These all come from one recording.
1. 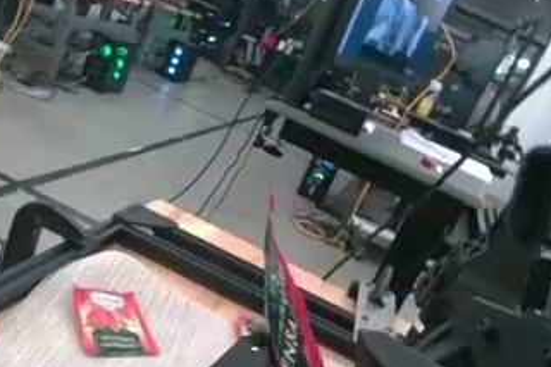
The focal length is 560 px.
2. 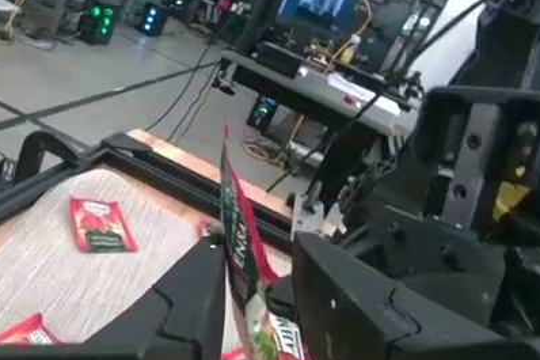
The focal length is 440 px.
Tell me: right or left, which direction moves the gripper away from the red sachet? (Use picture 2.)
Right
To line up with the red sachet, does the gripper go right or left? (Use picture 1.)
Left
